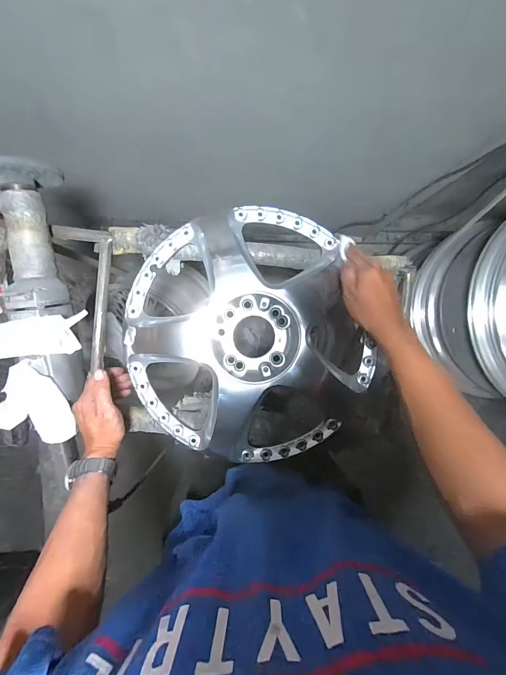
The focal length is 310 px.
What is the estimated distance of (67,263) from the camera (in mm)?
1202

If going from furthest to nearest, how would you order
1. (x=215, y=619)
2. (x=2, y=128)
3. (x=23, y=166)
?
(x=2, y=128) → (x=23, y=166) → (x=215, y=619)

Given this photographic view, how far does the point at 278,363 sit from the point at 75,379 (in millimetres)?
345

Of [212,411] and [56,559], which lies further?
[212,411]

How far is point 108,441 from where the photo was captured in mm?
473

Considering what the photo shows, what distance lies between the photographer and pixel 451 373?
824mm

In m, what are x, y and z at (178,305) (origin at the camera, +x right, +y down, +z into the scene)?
(-0.200, -0.087, 0.851)

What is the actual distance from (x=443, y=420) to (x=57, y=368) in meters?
0.56

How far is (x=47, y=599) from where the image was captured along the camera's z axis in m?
0.33

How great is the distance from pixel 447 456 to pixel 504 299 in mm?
427

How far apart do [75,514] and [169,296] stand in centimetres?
54.8

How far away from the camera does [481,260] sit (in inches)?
25.85

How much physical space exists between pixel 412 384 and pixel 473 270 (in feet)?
1.38

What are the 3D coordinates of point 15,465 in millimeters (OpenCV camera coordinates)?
(-1022, 551, 1350)

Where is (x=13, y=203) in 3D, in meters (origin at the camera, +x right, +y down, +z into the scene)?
(-0.362, -0.202, 0.474)

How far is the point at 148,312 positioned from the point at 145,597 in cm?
70.1

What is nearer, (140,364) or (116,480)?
(140,364)

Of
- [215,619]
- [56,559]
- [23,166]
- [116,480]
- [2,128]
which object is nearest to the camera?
[215,619]

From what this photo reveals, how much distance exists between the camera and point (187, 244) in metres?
0.54

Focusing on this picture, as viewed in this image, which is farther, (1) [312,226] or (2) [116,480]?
(2) [116,480]

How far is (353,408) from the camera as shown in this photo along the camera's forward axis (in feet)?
2.02

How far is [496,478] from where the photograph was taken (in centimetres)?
31.5

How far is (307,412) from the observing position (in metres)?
0.56
